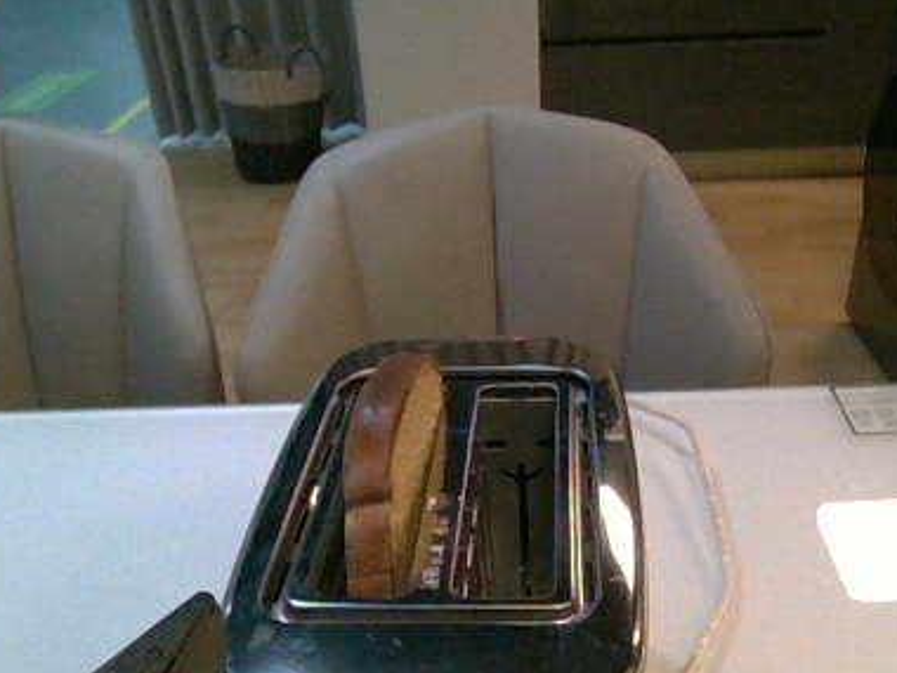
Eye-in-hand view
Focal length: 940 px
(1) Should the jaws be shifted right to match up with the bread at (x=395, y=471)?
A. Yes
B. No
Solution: B. No
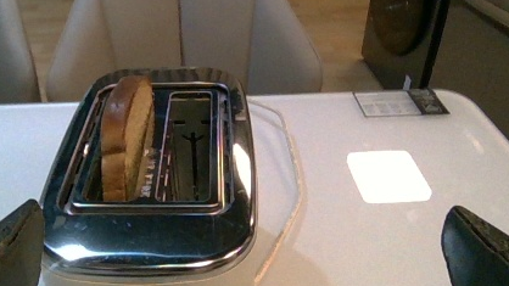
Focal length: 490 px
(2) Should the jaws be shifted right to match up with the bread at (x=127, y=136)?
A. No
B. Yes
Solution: A. No
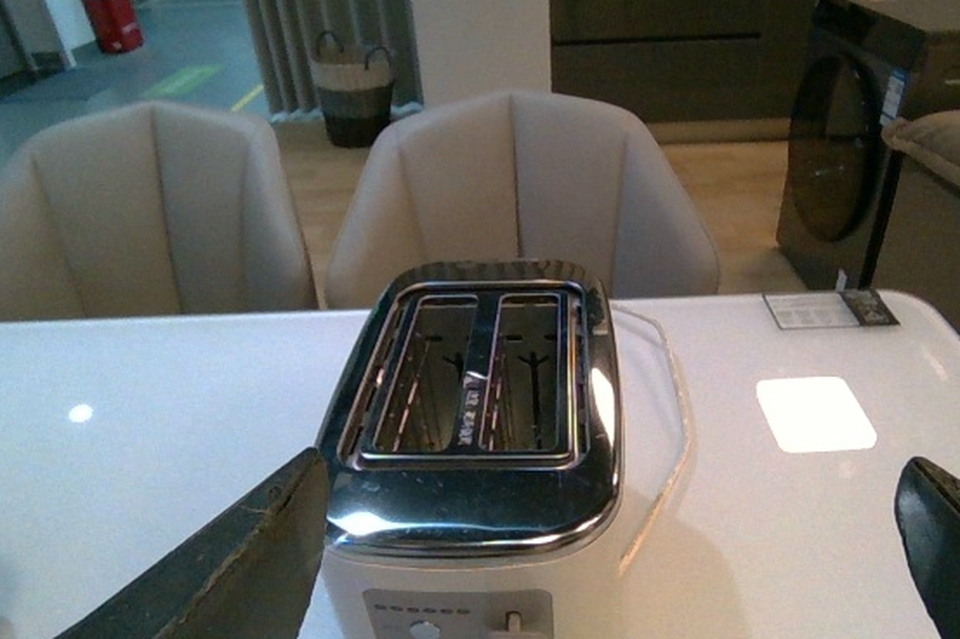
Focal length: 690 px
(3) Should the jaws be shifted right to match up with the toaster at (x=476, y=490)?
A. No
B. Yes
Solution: A. No
